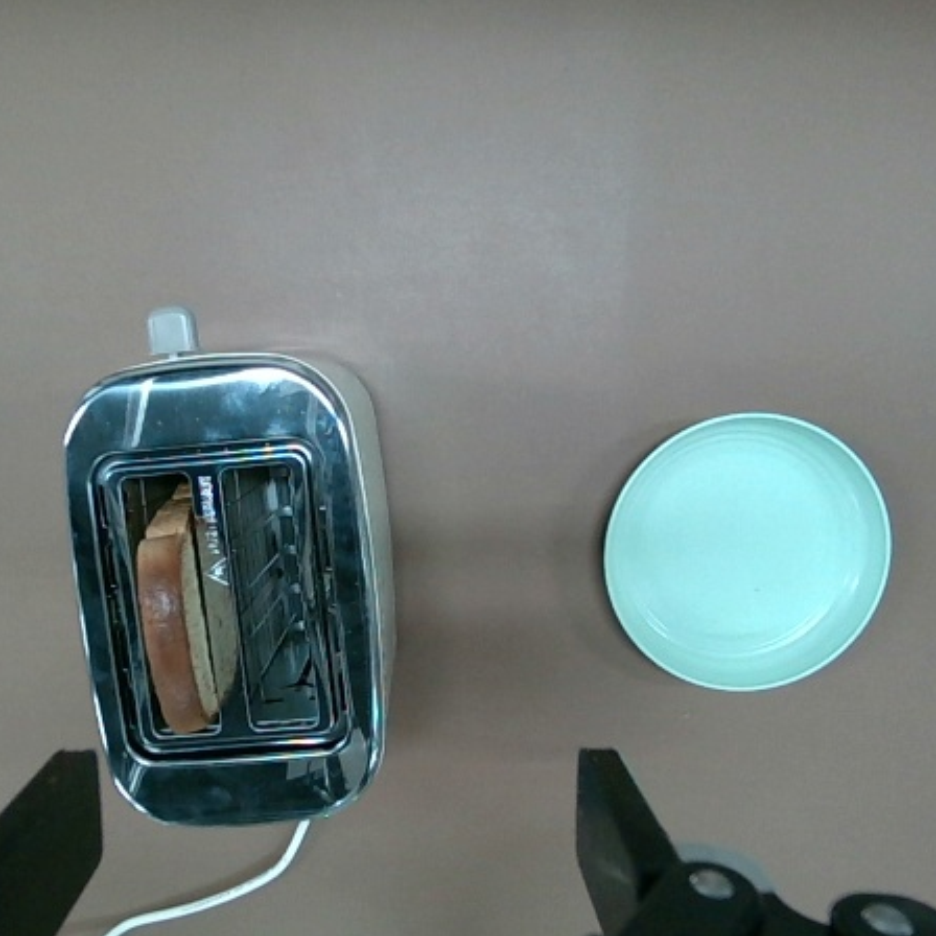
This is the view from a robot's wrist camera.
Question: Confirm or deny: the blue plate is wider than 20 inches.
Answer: No

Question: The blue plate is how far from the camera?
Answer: About 22.7 inches

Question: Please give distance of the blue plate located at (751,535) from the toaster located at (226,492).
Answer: About 15.0 inches

